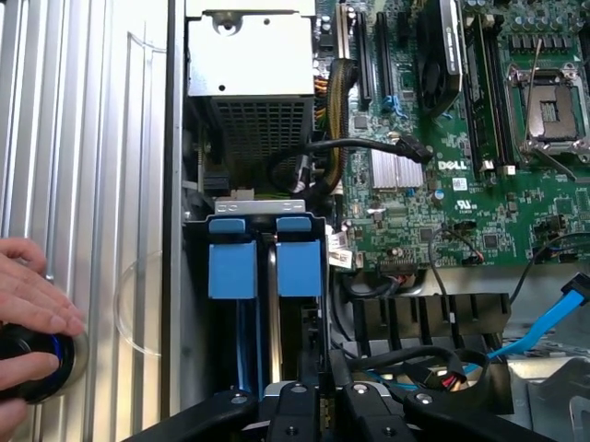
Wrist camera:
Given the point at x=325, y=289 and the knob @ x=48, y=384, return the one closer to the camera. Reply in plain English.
Looks like the point at x=325, y=289.

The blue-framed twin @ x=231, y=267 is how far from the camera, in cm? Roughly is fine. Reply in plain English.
Roughly 17cm from the viewpoint.

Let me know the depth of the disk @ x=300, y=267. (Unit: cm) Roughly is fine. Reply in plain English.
Its depth is about 17cm.

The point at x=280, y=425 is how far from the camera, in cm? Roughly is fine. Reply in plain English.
About 9cm from the camera.

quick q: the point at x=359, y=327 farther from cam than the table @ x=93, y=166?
no

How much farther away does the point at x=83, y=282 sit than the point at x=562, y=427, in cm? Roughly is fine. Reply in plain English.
13cm farther.

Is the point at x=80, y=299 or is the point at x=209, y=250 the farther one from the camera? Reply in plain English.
the point at x=80, y=299

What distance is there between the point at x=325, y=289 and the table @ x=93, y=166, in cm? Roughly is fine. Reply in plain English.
Roughly 28cm.

